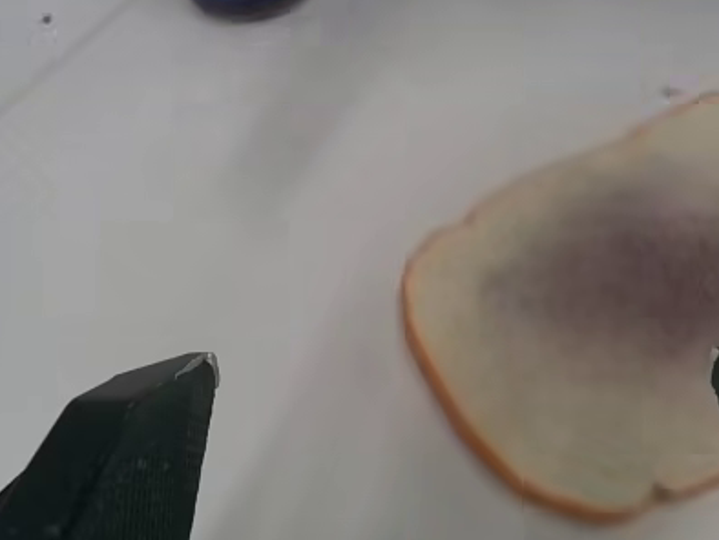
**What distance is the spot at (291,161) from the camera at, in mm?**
253 millimeters

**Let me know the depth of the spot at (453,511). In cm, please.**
17.4 centimeters

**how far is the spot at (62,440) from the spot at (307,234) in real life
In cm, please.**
16.3 centimeters

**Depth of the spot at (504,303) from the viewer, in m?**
0.196 meters

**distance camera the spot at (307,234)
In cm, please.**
23.2 centimeters

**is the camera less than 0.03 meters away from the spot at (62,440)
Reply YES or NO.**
NO

